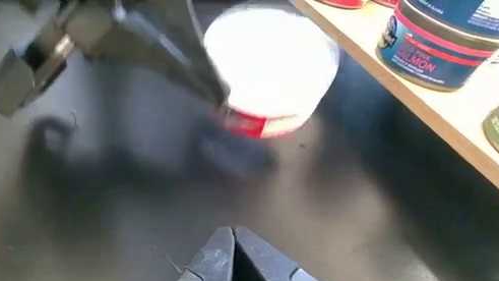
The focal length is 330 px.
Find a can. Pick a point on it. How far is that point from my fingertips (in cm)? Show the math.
Where the fingertips would meet: pixel (235, 240), depth ≈ 10.9 cm
Can: pixel (434, 54), depth ≈ 23.9 cm
Forward = object depth − fingertip depth = 23.9 − 10.9 = 13.0 cm
Right of the fingertips ≈ 15.9 cm
Down from the fingertips ≈ -11.4 cm
Total distance = √(forward² + right² + down²) = √(13.0² + 15.9² + (-11.4)²) = 23.5 cm
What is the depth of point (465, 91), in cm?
26.4
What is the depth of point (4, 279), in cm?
15.1
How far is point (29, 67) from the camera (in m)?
0.167
